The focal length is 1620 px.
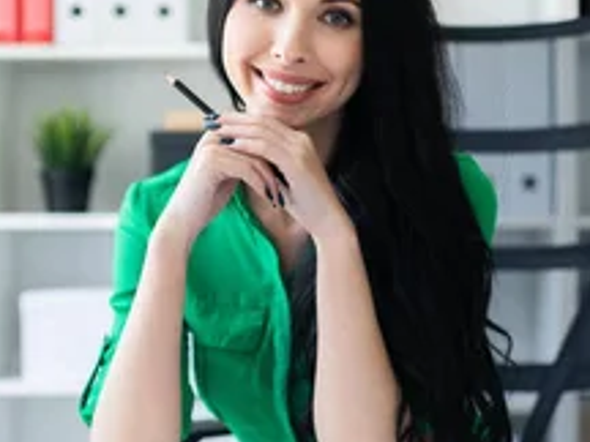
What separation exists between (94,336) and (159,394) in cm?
156

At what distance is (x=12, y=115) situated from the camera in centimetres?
339

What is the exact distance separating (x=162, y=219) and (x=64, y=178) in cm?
161

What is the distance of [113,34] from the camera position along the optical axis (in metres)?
3.15

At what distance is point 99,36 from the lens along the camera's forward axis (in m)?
3.14

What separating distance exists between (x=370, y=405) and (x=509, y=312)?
1.97 feet

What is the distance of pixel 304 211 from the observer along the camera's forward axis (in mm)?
1588

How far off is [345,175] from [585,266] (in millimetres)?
494

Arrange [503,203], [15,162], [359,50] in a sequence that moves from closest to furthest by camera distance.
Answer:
[359,50], [503,203], [15,162]

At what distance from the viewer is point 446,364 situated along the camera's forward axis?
165 centimetres

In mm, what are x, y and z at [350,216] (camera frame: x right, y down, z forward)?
(59, -4, 1733)

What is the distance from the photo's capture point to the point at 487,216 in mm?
1915

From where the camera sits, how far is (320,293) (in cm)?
160

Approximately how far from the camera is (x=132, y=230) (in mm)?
1782

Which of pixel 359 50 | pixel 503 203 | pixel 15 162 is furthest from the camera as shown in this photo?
pixel 15 162

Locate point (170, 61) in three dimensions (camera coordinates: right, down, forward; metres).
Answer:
(-0.25, -0.33, 3.32)

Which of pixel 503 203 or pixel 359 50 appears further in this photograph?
pixel 503 203

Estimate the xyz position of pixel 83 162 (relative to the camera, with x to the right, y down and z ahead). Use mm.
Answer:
(-421, -117, 3211)

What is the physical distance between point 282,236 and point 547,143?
56 centimetres

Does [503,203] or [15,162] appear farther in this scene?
[15,162]

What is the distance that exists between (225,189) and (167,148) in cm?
151

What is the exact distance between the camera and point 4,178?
10.9ft
